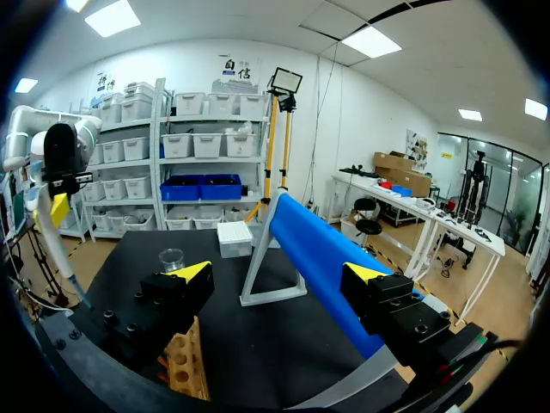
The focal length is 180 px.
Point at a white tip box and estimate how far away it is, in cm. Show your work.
Position in the image: (234, 238)
Edge pixels: (218, 241), (252, 237)
Apparent span = √((252 − 218)² + (241 − 237)²) = 34 px
Physical span ≈ 10.7 cm
Depth = focal length × physical span / apparent span = 180 × 10.7 / 34 = 56.6 cm
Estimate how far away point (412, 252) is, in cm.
158.7
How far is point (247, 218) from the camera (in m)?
1.866
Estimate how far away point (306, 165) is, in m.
2.589
